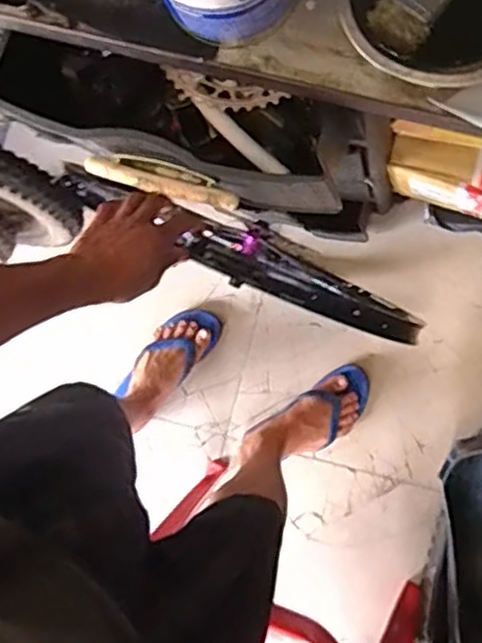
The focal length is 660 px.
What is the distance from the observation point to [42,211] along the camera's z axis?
102.2cm

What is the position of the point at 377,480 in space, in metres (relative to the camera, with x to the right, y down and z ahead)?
(0.267, 0.296, 1.307)

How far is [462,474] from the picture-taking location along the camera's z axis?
1.19 m

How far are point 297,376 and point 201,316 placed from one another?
218mm

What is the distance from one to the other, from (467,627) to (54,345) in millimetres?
889

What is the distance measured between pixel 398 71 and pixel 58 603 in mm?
440

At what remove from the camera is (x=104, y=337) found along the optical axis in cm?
137.1

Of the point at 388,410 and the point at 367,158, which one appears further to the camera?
the point at 388,410

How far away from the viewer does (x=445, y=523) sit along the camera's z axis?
124.9cm

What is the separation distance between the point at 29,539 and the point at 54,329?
0.83 metres

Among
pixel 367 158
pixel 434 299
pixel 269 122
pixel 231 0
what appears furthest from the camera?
pixel 434 299

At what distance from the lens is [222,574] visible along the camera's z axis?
676 mm

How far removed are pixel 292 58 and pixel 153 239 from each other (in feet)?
0.96

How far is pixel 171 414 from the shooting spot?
1379 millimetres

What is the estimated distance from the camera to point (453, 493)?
119.6 centimetres

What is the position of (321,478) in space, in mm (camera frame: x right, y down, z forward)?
(163, 287, 1320)

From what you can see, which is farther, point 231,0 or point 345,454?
point 345,454

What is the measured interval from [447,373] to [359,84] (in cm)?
88.7

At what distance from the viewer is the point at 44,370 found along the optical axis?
1.37m

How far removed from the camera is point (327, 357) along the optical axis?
1321mm

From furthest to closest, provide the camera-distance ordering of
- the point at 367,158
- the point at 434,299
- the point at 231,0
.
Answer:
the point at 434,299
the point at 367,158
the point at 231,0

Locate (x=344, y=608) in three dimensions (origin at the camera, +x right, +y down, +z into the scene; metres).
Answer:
(0.200, 0.505, 1.295)
